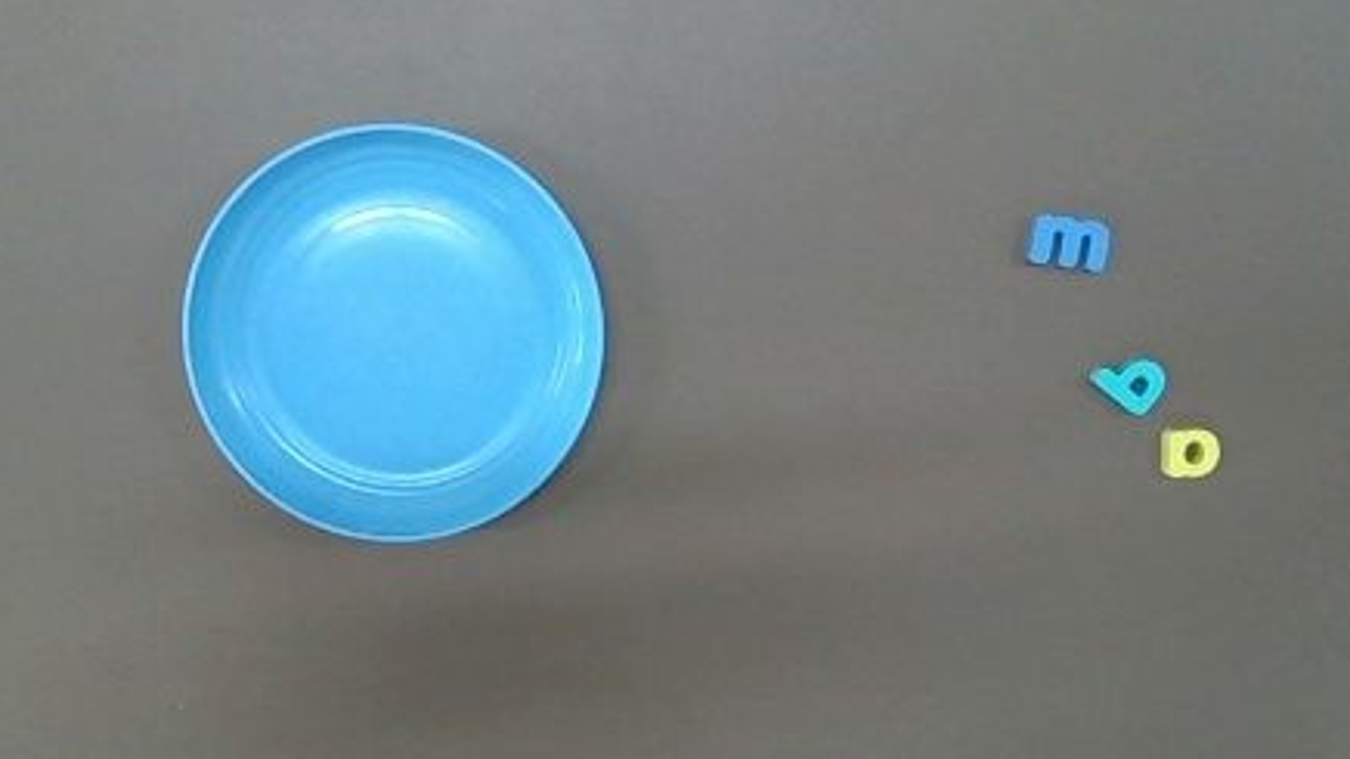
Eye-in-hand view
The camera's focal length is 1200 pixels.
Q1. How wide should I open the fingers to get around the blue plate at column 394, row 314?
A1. 20 cm.

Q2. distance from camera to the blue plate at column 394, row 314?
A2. 58 cm.

